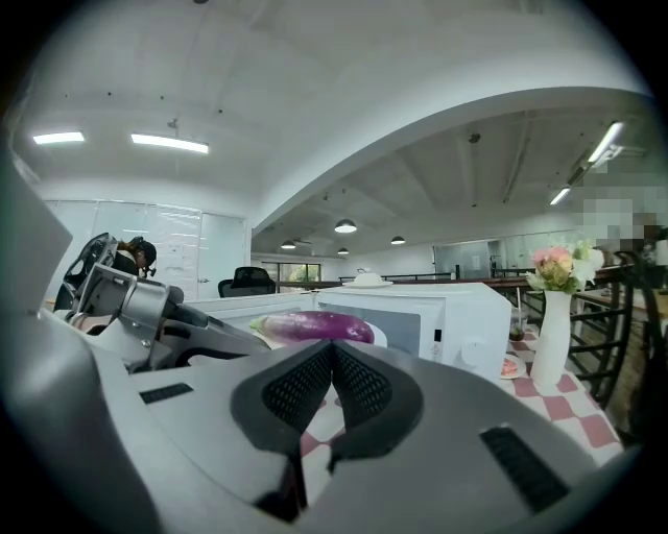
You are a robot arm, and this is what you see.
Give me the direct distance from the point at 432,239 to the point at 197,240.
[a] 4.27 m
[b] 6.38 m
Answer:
[b]
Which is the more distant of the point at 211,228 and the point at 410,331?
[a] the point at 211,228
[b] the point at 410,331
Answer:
[a]
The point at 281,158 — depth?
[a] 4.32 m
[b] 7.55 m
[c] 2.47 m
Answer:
[c]
